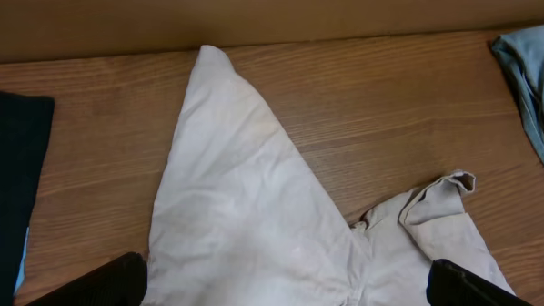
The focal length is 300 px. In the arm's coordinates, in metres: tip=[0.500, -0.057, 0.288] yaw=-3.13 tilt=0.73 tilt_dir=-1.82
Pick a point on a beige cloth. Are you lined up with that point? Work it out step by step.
Beige cloth: pixel (263, 263)
Going straight down, the gripper lands at: (235, 244)
Offset right in the image ≈ 0.036 m
Offset up in the image ≈ -0.022 m
Image right, in the arm's axes = (cos(yaw), sin(yaw)) = (cos(-3.13), sin(-3.13)) = (-1.000, -0.012)
Image up, in the arm's axes = (-sin(yaw), cos(yaw)) = (0.012, -1.000)
Move = offset right × image right + offset up × image up = 0.036 × (-1.000, -0.012) + (-0.022) × (0.012, -1.000) = (-0.036, 0.022) m
New position = tip + move = (0.500, -0.057) + (-0.036, 0.022) = (0.464, -0.035) m
Length of the move = √((-0.036)² + 0.022²) = 0.042 m
Lined up (within 0.02 m)? 0.042 ≥ 0.02, so no
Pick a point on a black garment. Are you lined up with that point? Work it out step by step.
Black garment: pixel (25, 112)
Going straight down, the gripper lands at: (235, 244)
Offset right in the image ≈ -0.253 m
Offset up in the image ≈ 0.148 m
Image right, in the arm's axes = (cos(yaw), sin(yaw)) = (cos(-3.13), sin(-3.13)) = (-1.000, -0.012)
Image up, in the arm's axes = (-sin(yaw), cos(yaw)) = (0.012, -1.000)
Move = offset right × image right + offset up × image up = -0.253 × (-1.000, -0.012) + 0.148 × (0.012, -1.000) = (0.255, -0.145) m
New position = tip + move = (0.500, -0.057) + (0.255, -0.145) = (0.755, -0.202) m
Length of the move = √(0.255² + (-0.145)²) = 0.293 m
Lined up (within 0.02 m)? 0.293 ≥ 0.02, so no
